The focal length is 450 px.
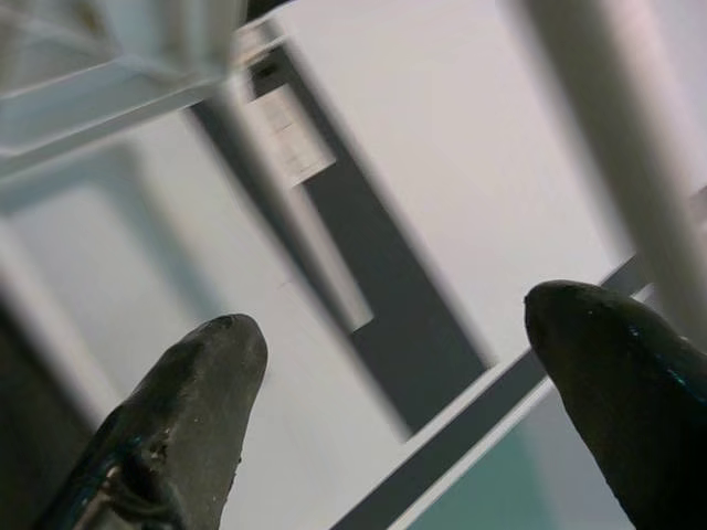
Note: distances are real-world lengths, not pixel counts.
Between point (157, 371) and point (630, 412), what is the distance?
7.8 cm

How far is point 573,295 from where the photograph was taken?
8.5 cm

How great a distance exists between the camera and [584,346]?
0.266ft

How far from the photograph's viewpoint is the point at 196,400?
69 mm

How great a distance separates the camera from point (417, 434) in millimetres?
193

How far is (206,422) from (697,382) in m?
0.073

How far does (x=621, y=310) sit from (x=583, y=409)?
0.022m

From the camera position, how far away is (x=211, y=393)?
0.074 meters

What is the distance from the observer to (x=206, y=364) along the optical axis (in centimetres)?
7.4

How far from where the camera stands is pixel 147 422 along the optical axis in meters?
0.062

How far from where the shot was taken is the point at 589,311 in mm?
79

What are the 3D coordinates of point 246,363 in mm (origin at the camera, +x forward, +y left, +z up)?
(91, 22, -21)

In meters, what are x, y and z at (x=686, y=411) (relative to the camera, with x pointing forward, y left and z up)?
(0.061, -0.046, -0.021)

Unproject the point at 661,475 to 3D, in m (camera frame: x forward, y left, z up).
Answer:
(0.067, -0.046, -0.033)

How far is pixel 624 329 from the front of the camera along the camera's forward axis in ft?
0.226

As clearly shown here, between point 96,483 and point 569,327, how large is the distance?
80mm

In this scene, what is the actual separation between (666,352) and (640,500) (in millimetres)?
24
